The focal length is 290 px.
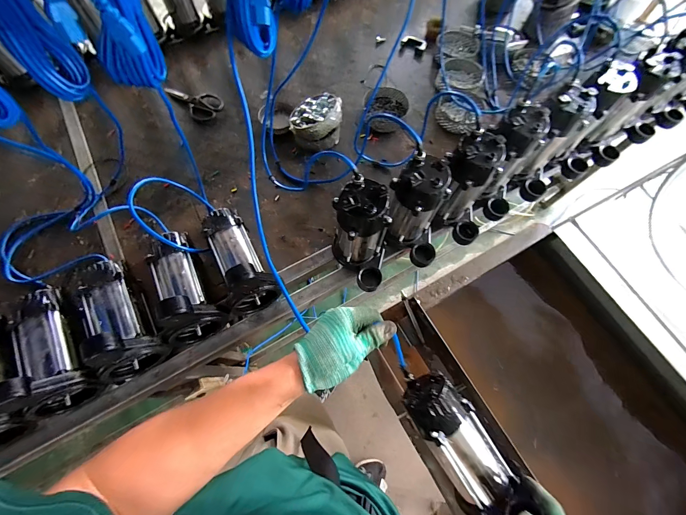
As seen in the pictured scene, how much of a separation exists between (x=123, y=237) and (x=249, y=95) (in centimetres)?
53.2

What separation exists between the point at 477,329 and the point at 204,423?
0.749 m

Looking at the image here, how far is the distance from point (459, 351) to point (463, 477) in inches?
13.25

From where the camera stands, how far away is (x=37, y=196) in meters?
0.774

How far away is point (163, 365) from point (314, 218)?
0.468 m

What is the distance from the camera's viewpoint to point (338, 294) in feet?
4.630

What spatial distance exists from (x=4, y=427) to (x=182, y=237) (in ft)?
1.439

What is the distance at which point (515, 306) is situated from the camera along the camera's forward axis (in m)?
0.903

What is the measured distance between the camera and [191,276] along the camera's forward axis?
628mm

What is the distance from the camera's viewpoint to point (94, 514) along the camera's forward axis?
248mm

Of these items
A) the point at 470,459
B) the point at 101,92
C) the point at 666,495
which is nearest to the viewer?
the point at 470,459

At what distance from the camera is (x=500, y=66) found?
918mm

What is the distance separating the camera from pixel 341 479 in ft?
1.390

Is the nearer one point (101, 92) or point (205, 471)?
point (205, 471)

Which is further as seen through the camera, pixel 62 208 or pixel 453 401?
pixel 62 208

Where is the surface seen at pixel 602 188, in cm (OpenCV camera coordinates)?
(145.1, -38.7, 164.9)

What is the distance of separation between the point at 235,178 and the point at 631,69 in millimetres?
942

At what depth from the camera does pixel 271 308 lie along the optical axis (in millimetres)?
663

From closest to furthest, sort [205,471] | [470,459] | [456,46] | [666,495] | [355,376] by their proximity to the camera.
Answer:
1. [205,471]
2. [470,459]
3. [666,495]
4. [456,46]
5. [355,376]

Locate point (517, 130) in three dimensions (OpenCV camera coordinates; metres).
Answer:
(0.340, -0.246, 0.572)

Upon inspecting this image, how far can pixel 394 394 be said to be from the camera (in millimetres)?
609

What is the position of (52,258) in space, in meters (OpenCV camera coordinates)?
(-0.697, 0.004, 0.705)
